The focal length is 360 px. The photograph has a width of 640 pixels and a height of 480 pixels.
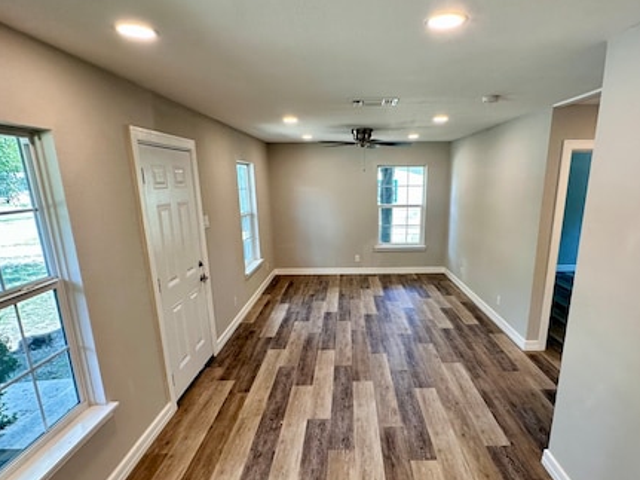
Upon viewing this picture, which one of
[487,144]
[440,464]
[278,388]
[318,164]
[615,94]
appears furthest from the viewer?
[318,164]

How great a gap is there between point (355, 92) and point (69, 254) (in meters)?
2.04

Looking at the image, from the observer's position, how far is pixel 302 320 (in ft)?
15.0

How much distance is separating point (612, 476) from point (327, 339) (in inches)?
111

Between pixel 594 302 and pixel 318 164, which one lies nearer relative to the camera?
pixel 594 302

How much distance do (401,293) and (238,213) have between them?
2650 mm

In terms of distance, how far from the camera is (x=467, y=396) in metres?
2.72

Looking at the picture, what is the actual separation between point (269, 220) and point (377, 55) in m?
4.71

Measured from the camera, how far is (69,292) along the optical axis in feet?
6.28

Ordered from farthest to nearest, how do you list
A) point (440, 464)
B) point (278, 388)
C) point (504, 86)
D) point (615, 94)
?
point (278, 388)
point (504, 86)
point (440, 464)
point (615, 94)

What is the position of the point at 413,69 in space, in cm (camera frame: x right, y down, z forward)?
(54, -94, 213)

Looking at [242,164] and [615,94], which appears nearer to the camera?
[615,94]

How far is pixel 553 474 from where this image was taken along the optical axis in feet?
6.05

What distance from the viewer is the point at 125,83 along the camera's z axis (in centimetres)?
248

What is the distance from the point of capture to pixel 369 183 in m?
6.40

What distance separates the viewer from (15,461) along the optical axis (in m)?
1.58

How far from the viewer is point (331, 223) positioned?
6.54 meters

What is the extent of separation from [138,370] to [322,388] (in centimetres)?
140

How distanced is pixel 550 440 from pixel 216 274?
3241 millimetres

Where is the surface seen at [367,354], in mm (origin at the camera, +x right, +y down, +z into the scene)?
(498, 1189, 3534)

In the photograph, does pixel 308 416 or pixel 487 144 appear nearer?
pixel 308 416

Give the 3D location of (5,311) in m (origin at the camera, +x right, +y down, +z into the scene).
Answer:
(-1.31, 0.32, 1.62)

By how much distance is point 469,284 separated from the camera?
512cm
